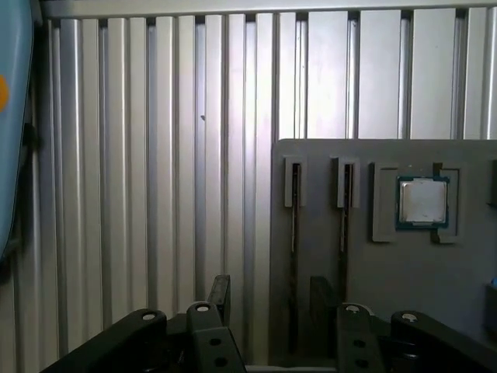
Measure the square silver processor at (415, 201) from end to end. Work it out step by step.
True size ≈ 3.3 cm
Opposite edges: (399, 201), (446, 201)
Size in the image = 446 - 399 = 47 px
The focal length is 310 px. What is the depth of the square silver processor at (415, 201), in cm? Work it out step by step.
Distance from the camera = focal length · true size / size in the image = 310 · 3.3 / 47 = 21.8 cm
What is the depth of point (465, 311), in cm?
22.9
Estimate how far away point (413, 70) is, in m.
0.230
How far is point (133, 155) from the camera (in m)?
0.249
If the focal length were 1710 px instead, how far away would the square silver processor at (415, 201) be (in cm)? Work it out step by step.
Distance from the camera = focal length · true size / size in the image = 1710 · 3.3 / 47 = 120.1 cm
